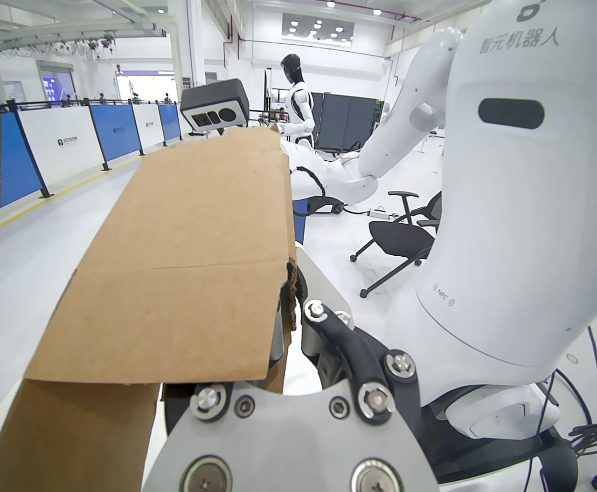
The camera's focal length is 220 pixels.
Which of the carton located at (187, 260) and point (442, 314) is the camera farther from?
point (442, 314)
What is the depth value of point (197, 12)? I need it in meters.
4.704 meters
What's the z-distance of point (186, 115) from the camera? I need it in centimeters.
22.5 centimeters
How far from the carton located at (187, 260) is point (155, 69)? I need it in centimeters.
762.9 centimeters
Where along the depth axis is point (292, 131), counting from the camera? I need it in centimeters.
208.1 centimeters
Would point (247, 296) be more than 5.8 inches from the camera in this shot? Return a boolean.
false
